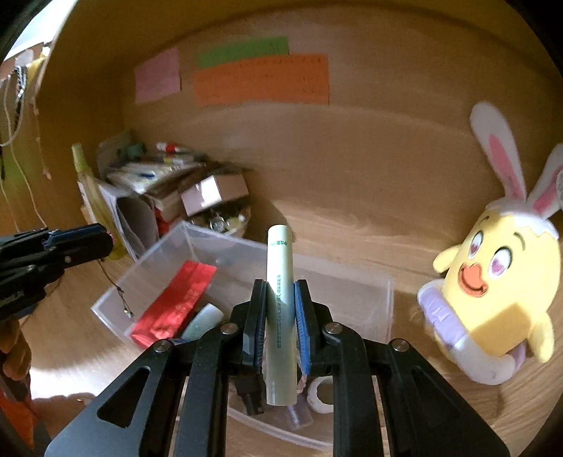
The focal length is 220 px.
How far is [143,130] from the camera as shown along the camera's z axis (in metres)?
0.358

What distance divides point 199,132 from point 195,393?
0.352 metres

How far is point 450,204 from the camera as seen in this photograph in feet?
0.675

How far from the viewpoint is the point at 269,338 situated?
106 mm

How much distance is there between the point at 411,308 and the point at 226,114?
0.368m

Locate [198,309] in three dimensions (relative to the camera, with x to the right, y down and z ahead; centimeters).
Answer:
(-8.7, 8.4, 22.0)

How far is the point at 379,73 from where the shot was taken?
0.167 meters

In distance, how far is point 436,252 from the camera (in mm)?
247

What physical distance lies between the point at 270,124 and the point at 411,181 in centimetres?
19.1

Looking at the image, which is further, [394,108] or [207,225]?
[207,225]

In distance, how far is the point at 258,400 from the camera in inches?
5.66

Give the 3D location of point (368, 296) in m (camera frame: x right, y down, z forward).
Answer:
(0.094, 0.065, 0.204)

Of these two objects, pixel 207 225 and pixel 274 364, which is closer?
pixel 274 364

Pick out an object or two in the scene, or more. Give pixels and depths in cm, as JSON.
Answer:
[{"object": "pale tube", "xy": [280, 281], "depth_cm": 12.1}]

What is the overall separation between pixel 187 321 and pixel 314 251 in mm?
217

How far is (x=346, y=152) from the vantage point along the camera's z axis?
0.784 ft

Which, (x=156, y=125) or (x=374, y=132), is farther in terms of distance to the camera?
(x=156, y=125)

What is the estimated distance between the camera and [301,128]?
0.246 m
